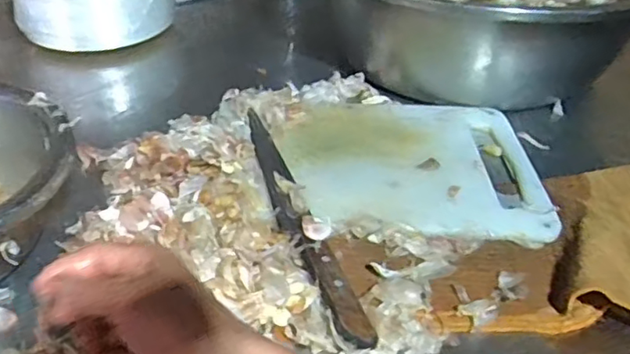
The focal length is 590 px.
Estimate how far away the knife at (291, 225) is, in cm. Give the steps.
Edge pixels: (248, 115), (372, 348)
Physical size parallel to the image plane ≈ 25.6 cm
Apparent size = √((372 − 248)² + (348 − 115)²) = 264 px
Depth = focal length × physical size ÷ apparent size = 590 × 25.6 ÷ 264 = 57.2 cm
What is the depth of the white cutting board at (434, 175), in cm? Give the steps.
Edge pixels: (282, 157), (541, 180)
Physical size parallel to the image plane ≈ 28.5 cm
Apparent size = √((541 − 282)² + (180 − 157)²) = 260 px
Depth = focal length × physical size ÷ apparent size = 590 × 28.5 ÷ 260 = 64.7 cm
